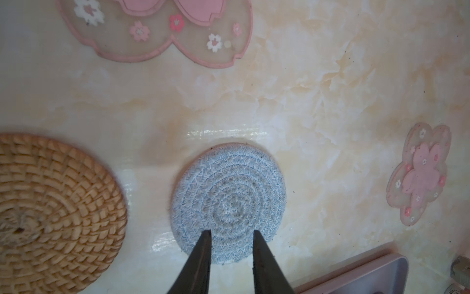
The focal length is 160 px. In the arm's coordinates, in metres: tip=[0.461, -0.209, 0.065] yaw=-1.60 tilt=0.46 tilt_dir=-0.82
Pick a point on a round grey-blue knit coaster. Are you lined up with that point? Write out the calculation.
Round grey-blue knit coaster: pixel (229, 196)
Spot straight below the gripper: (210, 197)
Offset right in the picture ≈ 0.017 m
Offset up in the picture ≈ -0.002 m
Picture right, in the arm's axes = (cos(yaw), sin(yaw)) = (cos(-1.60), sin(-1.60)) = (-0.029, -1.000)
Picture up, in the arm's axes = (-sin(yaw), cos(yaw)) = (1.000, -0.029)
Move = offset right × picture right + offset up × picture up = 0.017 × (-0.029, -1.000) + (-0.002) × (1.000, -0.029) = (-0.002, -0.017) m
New position = tip + move = (0.461, -0.209) + (-0.002, -0.017) = (0.459, -0.226) m
Distance to move = √((-0.002)² + (-0.017)²) = 0.017 m
Lined up (within 0.02 m)? 0.017 < 0.02, so yes
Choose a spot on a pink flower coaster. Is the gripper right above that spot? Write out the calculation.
Pink flower coaster: pixel (417, 183)
Spot straight below the gripper: (210, 197)
Offset right in the picture ≈ 0.319 m
Offset up in the picture ≈ -0.029 m, after correcting for the viewing angle (in raw pixels, the point is above the landing spot)
Picture right, in the arm's axes = (cos(yaw), sin(yaw)) = (cos(-1.60), sin(-1.60)) = (-0.029, -1.000)
Picture up, in the arm's axes = (-sin(yaw), cos(yaw)) = (1.000, -0.029)
Move = offset right × picture right + offset up × picture up = 0.319 × (-0.029, -1.000) + (-0.029) × (1.000, -0.029) = (-0.038, -0.318) m
New position = tip + move = (0.461, -0.209) + (-0.038, -0.318) = (0.423, -0.527) m
Distance to move = √((-0.038)² + (-0.318)²) = 0.320 m
Lined up (within 0.02 m)? 0.320 ≥ 0.02, so no
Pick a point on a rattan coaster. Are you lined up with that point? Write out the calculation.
Rattan coaster: pixel (64, 216)
Spot straight below the gripper: (210, 197)
Offset right in the picture ≈ -0.096 m
Offset up in the picture ≈ 0.006 m, after correcting for the viewing angle (in raw pixels, the point is below the landing spot)
Picture right, in the arm's axes = (cos(yaw), sin(yaw)) = (cos(-1.60), sin(-1.60)) = (-0.029, -1.000)
Picture up, in the arm's axes = (-sin(yaw), cos(yaw)) = (1.000, -0.029)
Move = offset right × picture right + offset up × picture up = -0.096 × (-0.029, -1.000) + 0.006 × (1.000, -0.029) = (0.009, 0.096) m
New position = tip + move = (0.461, -0.209) + (0.009, 0.096) = (0.470, -0.113) m
Distance to move = √(0.009² + 0.096²) = 0.096 m
Lined up (within 0.02 m)? 0.096 ≥ 0.02, so no
